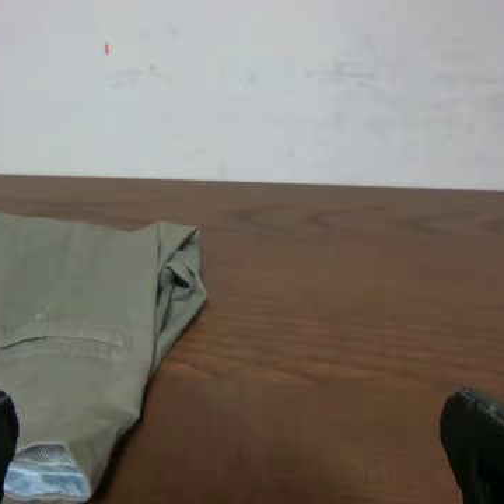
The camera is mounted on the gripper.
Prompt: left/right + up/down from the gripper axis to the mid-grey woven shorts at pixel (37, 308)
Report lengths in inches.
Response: 5.6 inches to the left and 4.4 inches down

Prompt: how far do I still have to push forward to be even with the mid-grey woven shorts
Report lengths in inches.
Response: about 8.2 inches

